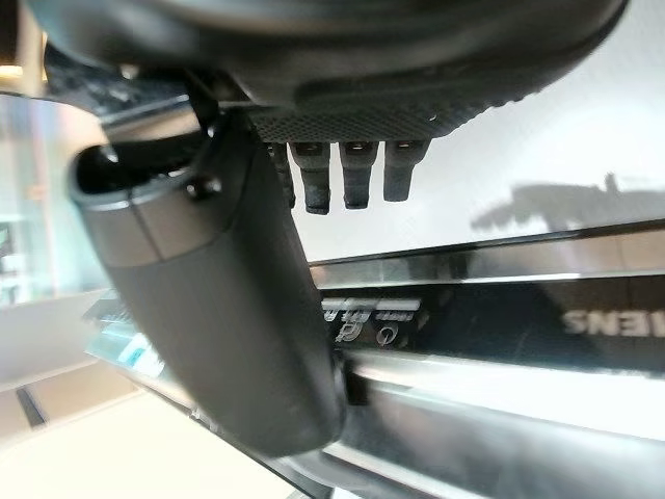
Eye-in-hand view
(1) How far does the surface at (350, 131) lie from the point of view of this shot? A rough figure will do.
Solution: 8 centimeters
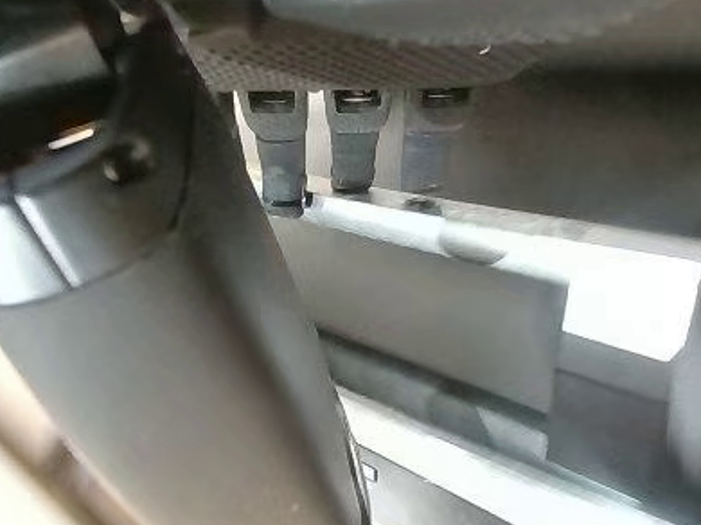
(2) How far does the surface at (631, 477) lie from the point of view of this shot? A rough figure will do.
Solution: 15 centimeters
